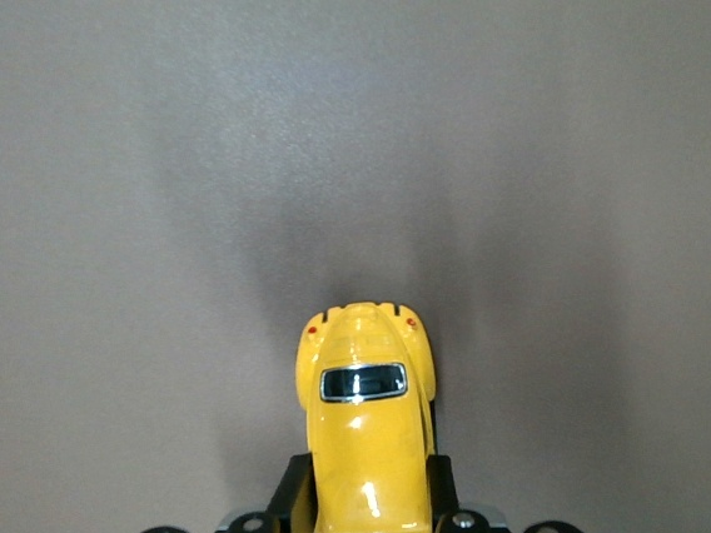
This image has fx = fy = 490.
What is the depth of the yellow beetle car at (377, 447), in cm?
15.8
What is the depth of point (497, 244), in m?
0.176
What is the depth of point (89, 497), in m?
0.180
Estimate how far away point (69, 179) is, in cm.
16.3
